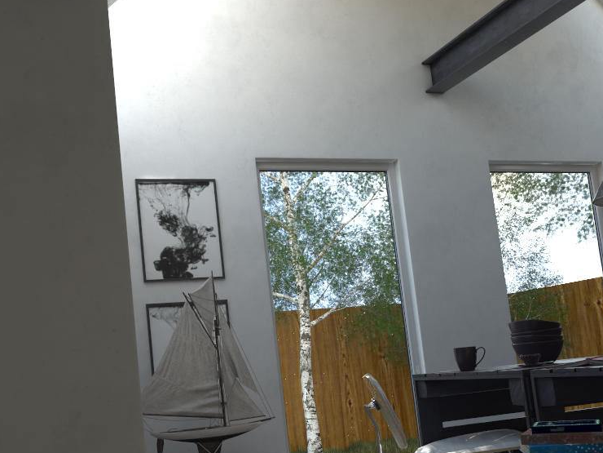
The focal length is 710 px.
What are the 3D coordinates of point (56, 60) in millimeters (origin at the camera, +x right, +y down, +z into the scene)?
(-712, -486, 2074)

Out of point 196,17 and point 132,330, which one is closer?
point 132,330

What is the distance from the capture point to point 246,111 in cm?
433

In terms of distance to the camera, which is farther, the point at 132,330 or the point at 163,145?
the point at 163,145

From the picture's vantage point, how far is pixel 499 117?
512 cm

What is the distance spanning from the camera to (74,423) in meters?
1.87

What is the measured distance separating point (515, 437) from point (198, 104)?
8.11 ft

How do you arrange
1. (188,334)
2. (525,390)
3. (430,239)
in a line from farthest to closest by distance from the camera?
(430,239), (188,334), (525,390)

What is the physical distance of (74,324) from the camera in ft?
6.32

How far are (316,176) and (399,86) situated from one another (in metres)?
0.86

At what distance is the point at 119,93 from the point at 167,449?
78.4 inches

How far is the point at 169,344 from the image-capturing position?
11.0ft

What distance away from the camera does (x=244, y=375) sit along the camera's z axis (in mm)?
3488

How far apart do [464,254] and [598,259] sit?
1179 mm

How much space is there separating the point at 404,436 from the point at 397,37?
9.33ft

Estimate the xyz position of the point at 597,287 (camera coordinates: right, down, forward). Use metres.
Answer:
(2.06, 0.44, 5.26)

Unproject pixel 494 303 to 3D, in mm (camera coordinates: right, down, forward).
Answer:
(1238, 504, 4773)

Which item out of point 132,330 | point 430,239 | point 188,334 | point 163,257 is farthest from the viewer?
point 430,239

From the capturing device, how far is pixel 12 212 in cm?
192

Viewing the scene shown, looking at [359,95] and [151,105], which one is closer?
[151,105]

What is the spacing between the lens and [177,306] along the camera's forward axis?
3881 mm

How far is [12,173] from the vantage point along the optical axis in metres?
1.95

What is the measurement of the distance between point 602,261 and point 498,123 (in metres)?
1.25
